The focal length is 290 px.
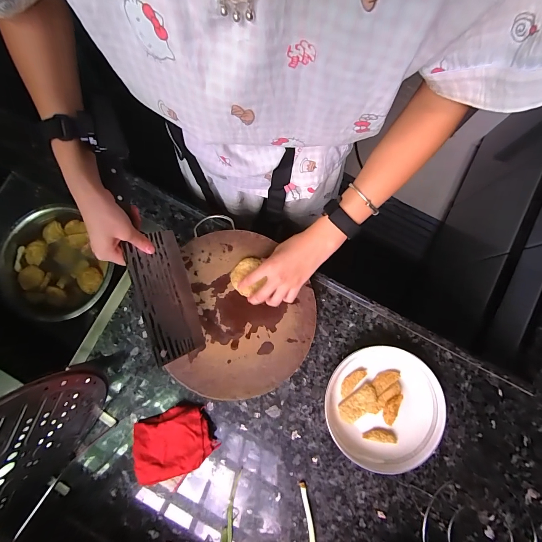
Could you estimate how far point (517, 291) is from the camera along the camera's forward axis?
693 millimetres

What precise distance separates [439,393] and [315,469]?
251mm

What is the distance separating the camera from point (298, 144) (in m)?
0.32

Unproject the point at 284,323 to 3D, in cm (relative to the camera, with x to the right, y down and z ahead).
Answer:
(2.4, 9.0, 49.3)

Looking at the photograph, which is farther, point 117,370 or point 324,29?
point 117,370

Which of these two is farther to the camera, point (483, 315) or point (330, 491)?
point (483, 315)

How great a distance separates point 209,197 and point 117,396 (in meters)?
0.42

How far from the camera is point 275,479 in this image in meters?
0.49

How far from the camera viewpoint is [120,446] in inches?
19.50

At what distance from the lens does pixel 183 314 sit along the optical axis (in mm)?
449

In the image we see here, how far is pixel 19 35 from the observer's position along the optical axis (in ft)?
0.98

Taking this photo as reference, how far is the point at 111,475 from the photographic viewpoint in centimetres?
48.7

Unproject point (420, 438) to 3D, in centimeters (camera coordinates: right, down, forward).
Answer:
(25.4, 28.4, 48.5)

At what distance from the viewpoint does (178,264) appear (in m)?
0.46

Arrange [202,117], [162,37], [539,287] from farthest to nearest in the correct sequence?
[539,287] → [202,117] → [162,37]

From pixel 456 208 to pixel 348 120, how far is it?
1266mm

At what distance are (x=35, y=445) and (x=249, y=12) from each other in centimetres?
54.4

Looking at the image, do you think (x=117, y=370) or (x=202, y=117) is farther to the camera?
(x=117, y=370)

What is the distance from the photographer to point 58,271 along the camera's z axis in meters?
0.69

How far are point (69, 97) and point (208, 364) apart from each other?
0.41 m

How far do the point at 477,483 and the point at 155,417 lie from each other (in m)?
0.57

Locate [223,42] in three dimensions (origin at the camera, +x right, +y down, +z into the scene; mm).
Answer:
(-34, -167, 209)

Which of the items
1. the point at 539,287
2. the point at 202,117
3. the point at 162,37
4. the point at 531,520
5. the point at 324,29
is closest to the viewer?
the point at 324,29
